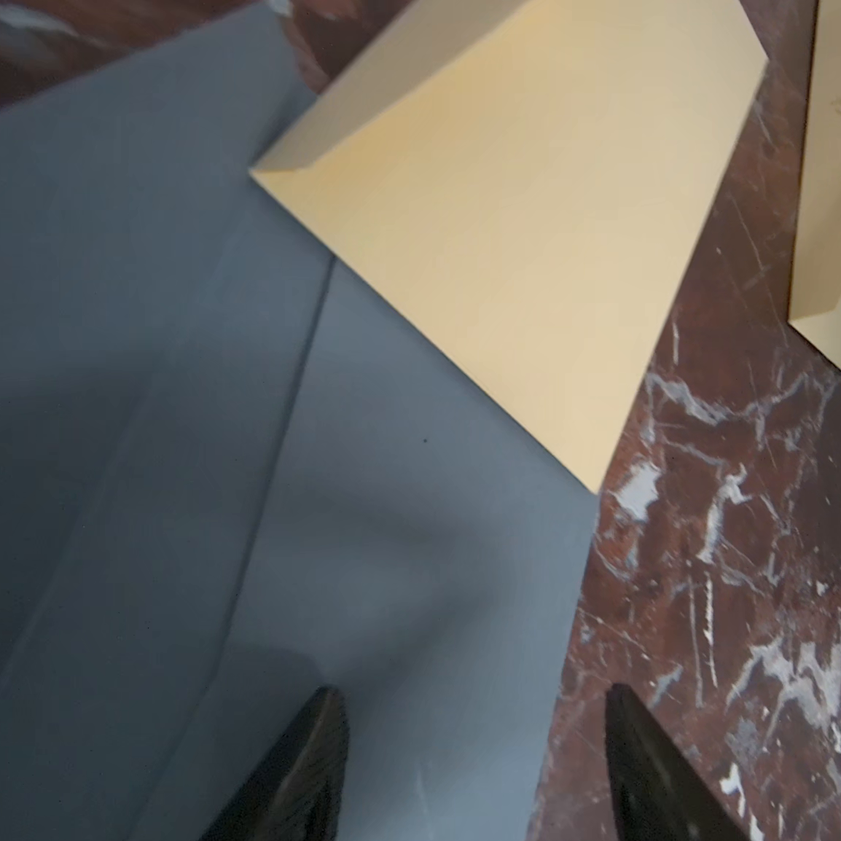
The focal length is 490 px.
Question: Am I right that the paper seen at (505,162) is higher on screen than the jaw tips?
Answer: yes

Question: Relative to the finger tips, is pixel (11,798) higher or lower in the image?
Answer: lower

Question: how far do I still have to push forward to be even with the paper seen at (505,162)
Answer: 89 millimetres

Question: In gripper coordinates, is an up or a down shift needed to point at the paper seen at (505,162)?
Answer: up

